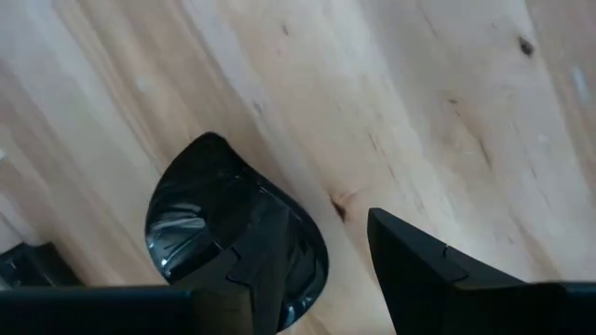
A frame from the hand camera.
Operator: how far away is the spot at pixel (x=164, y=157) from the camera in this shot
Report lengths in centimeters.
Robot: Around 15.8 cm.
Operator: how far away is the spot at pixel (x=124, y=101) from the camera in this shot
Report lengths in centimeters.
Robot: Around 15.0 cm.
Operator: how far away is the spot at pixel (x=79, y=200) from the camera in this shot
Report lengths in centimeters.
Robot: Around 18.8 cm.
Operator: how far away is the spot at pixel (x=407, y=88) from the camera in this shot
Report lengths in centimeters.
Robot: Around 11.4 cm.
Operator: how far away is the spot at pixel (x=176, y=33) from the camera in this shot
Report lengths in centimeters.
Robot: Around 13.0 cm.
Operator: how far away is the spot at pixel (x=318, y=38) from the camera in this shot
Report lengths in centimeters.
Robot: Around 11.5 cm.
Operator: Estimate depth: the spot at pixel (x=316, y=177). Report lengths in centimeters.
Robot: Around 14.0 cm.
